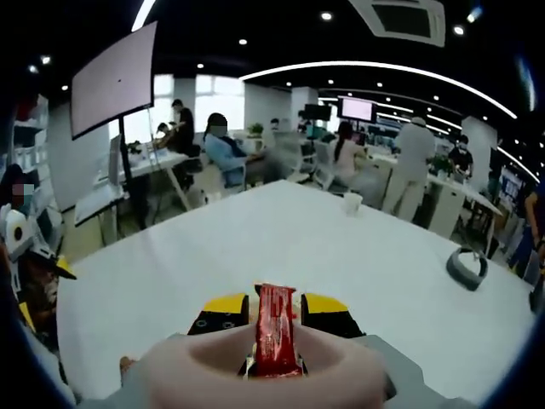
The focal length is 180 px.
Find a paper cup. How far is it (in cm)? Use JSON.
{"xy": [352, 200], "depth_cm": 63.7}
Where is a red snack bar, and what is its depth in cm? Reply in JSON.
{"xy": [275, 354], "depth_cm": 7.4}
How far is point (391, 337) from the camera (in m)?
0.228
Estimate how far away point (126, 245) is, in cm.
42.7
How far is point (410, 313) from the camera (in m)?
0.267
